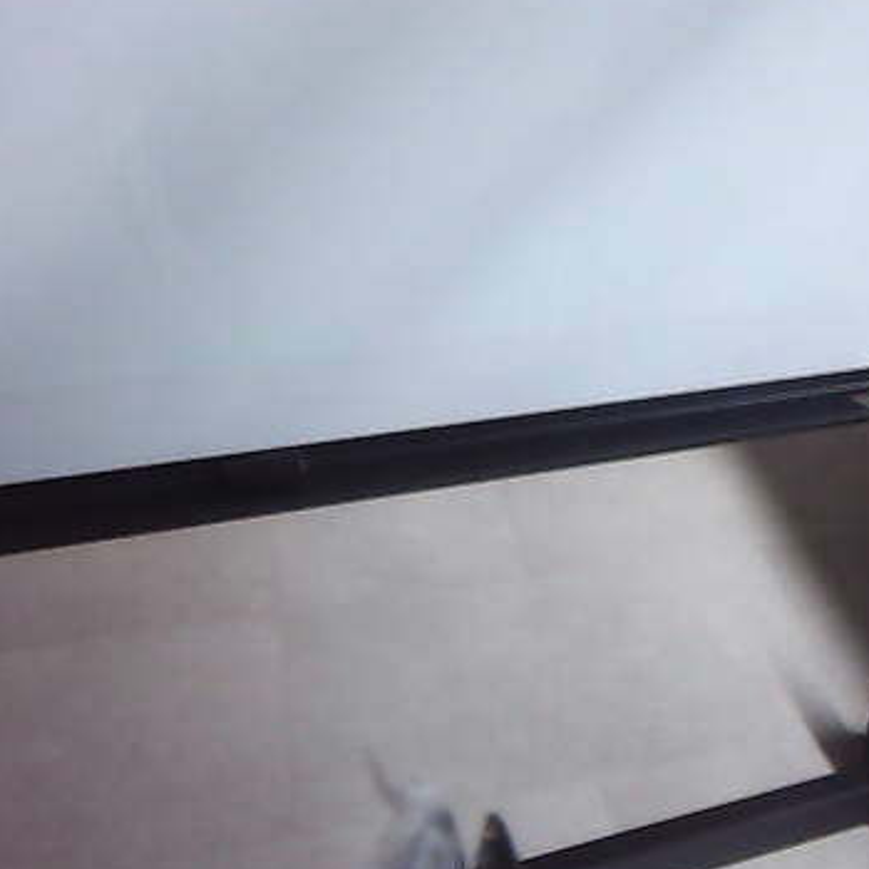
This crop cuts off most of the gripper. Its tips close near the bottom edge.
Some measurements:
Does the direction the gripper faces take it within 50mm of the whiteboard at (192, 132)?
Nope.
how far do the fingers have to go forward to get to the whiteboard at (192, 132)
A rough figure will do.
Approximately 13in.
